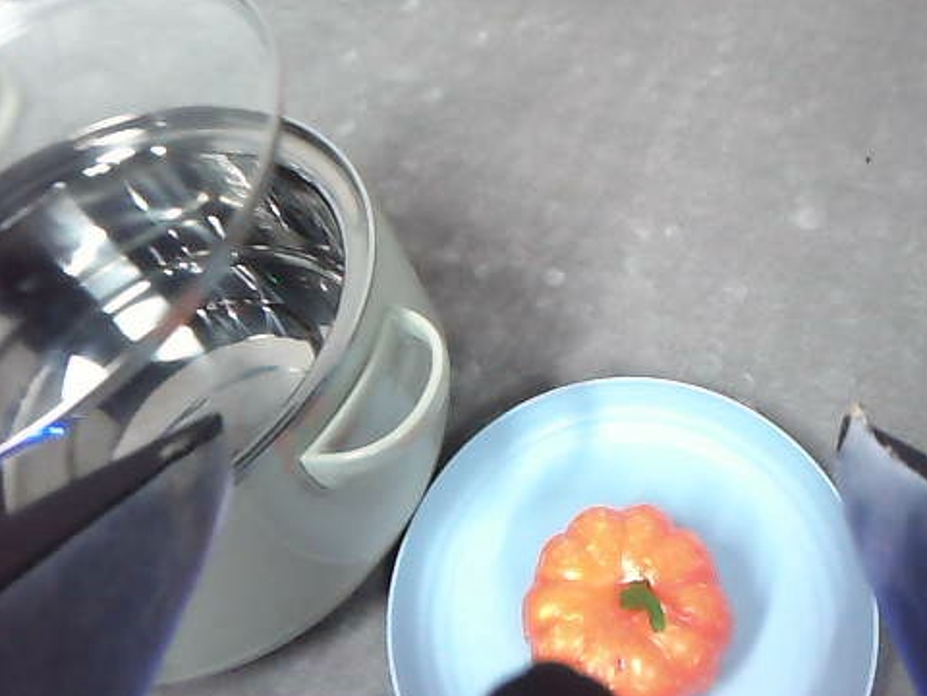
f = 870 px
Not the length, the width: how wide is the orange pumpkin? Approximately 7.5 cm
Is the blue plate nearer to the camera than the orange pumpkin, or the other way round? The orange pumpkin
